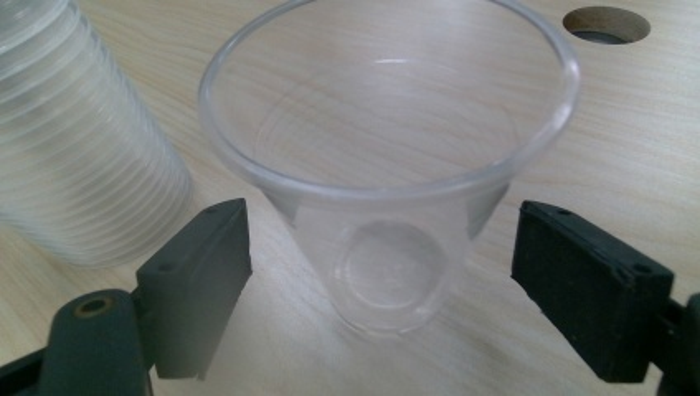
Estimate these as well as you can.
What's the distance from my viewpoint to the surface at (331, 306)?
13.6 cm, roughly.

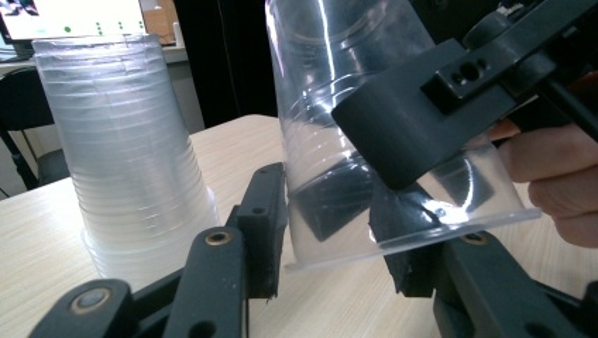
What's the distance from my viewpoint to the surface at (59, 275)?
26.2 cm, roughly.

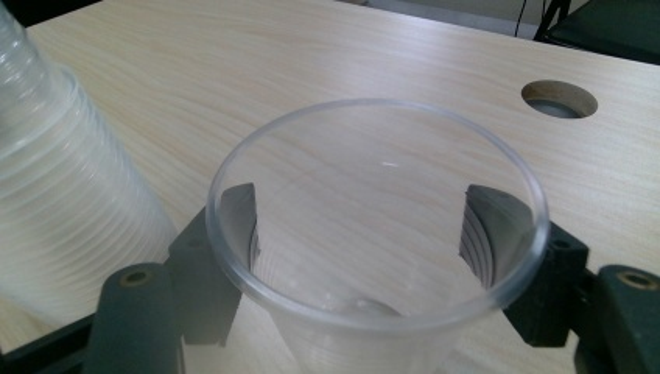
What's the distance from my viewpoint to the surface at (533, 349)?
13.4 cm, roughly.

